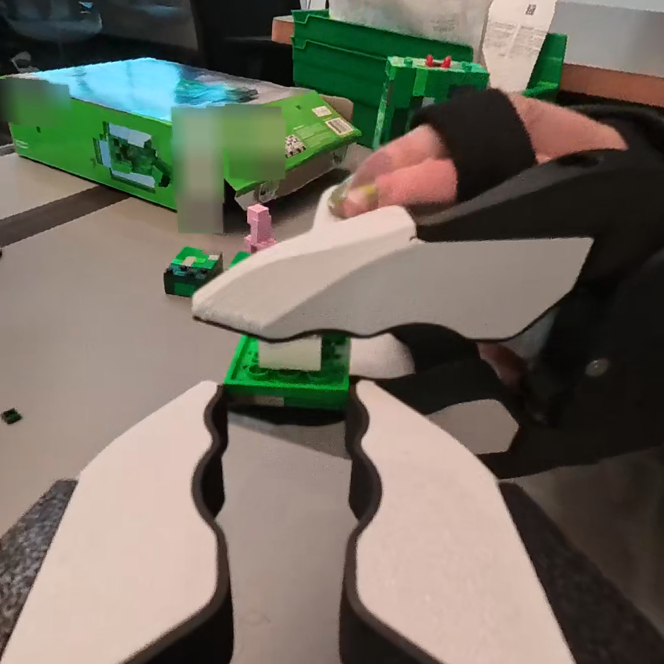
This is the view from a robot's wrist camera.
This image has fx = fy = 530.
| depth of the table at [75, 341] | 34cm |
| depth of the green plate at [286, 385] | 13cm |
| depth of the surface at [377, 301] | 13cm |
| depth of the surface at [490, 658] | 6cm |
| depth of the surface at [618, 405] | 16cm |
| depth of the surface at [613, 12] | 156cm |
